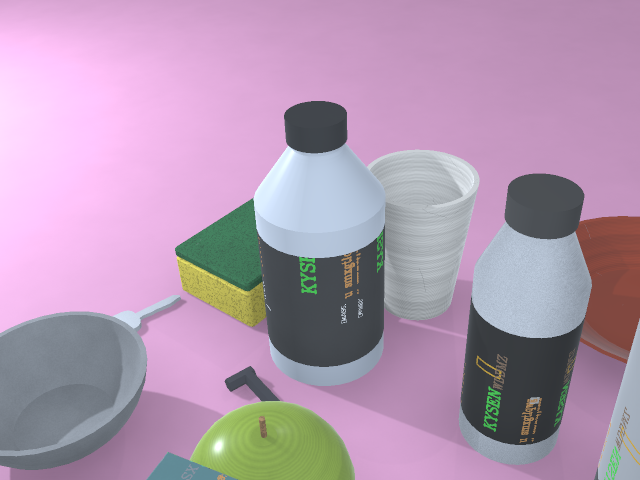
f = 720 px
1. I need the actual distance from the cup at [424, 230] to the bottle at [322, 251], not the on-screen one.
About 73 mm.
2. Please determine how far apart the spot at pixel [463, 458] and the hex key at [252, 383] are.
About 119 mm.
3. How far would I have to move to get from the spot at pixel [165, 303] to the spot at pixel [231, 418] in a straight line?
About 172 mm.
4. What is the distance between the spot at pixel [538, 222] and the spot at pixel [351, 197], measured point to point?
About 95 mm.
